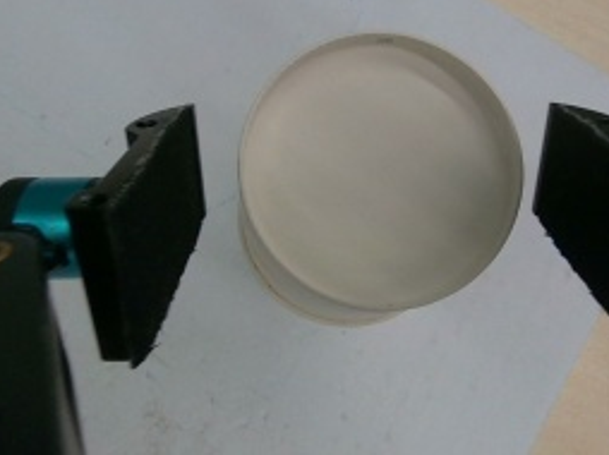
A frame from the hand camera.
How much jaw opening does the paper cup seen at x=382, y=154 require?
Answer:
5.4 centimetres.
Give me the range from the camera to the paper cup seen at x=382, y=154.
Answer:
10.2 centimetres.
